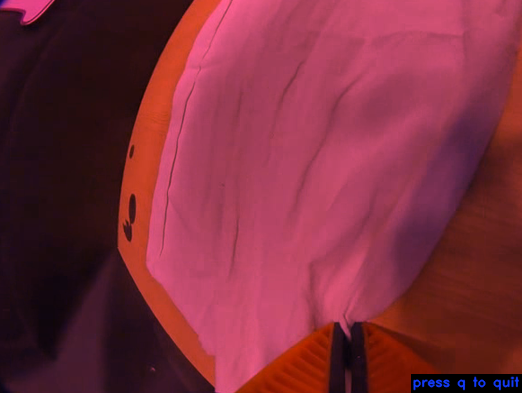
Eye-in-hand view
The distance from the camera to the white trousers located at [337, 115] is fifteen centimetres.
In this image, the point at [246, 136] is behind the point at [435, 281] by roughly twelve centimetres.
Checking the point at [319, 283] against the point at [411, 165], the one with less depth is the point at [411, 165].
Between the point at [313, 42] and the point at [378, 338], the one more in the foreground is the point at [378, 338].
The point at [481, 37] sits nine centimetres from the camera.
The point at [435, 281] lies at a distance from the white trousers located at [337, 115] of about eleven centimetres.
